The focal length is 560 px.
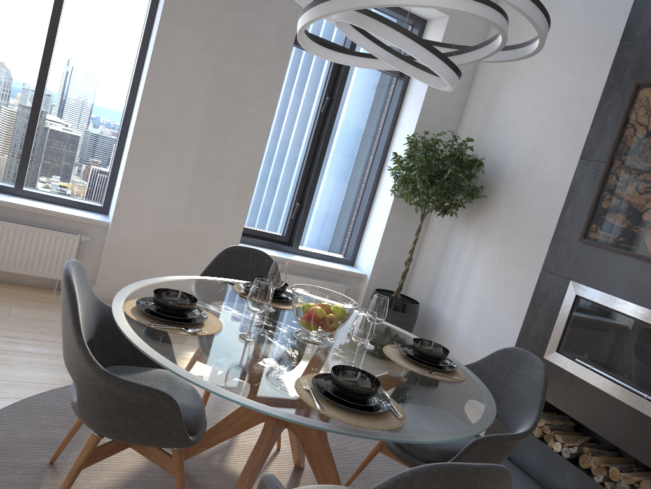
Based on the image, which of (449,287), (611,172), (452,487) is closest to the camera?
(452,487)

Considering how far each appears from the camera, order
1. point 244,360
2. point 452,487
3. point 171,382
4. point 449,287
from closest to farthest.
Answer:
point 452,487, point 244,360, point 171,382, point 449,287

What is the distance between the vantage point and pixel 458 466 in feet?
4.09

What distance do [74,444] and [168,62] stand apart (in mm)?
2737

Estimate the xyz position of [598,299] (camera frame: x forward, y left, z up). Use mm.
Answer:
(3241, -1570, -316)

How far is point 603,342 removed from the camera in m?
3.18

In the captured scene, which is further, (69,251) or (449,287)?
(449,287)

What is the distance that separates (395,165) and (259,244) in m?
1.44

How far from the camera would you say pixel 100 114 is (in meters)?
4.41

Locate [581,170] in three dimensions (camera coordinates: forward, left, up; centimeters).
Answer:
(353, -160, 46)

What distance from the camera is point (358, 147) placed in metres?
5.38

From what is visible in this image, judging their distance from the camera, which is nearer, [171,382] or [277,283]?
[171,382]

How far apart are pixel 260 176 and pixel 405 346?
2.94 meters

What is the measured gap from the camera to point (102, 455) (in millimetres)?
1960

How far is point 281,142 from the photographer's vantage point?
199 inches

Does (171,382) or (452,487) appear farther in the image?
(171,382)

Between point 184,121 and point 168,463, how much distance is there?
2.84 m

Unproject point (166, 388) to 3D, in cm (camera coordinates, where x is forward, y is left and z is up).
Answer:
(212, 60, -54)

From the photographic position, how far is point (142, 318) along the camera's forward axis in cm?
192

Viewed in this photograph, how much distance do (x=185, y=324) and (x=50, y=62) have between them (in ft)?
10.1

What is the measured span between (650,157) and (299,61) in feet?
9.68

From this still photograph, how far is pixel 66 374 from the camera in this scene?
3019 millimetres

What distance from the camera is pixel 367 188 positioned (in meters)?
5.47
